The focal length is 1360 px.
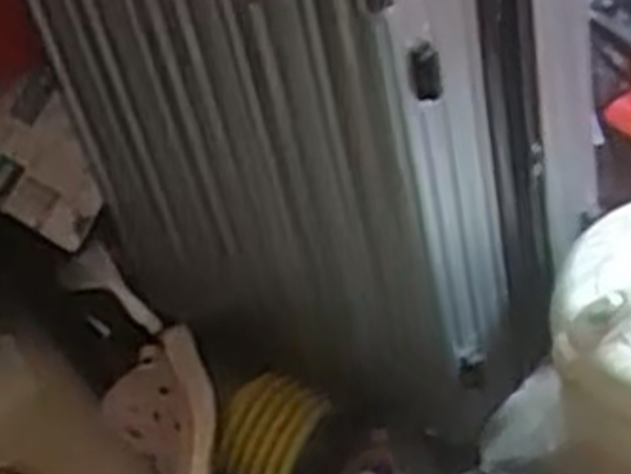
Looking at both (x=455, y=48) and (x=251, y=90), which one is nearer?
(x=455, y=48)

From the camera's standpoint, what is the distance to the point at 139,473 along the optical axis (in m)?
1.387

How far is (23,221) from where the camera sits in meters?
1.523

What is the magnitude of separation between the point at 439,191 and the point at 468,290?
5.01 inches

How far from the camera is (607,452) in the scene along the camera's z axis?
1181 millimetres

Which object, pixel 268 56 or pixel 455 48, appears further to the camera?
pixel 268 56

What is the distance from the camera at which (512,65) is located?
1.062 metres

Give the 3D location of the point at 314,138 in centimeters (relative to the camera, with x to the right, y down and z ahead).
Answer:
(0.0, -8.6, 119.2)

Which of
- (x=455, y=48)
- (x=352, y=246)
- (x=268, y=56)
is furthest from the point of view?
(x=352, y=246)

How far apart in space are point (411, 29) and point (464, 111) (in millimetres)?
104

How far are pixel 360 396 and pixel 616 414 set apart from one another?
0.862 feet

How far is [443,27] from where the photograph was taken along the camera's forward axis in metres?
0.965

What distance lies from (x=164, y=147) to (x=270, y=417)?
0.287 m

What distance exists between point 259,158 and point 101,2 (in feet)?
0.658

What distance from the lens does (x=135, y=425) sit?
138.2 centimetres

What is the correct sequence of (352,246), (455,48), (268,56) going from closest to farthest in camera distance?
(455,48)
(268,56)
(352,246)

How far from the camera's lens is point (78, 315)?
154.1cm

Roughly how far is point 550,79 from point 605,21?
39.6cm

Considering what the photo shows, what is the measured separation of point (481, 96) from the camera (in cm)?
103.4

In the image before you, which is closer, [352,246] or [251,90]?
[251,90]

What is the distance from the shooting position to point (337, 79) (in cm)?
108.3

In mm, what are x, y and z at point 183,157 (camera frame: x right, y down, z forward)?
(-126, -77, 1336)

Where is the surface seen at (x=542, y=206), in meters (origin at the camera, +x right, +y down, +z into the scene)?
(0.203, -0.028, 1.203)
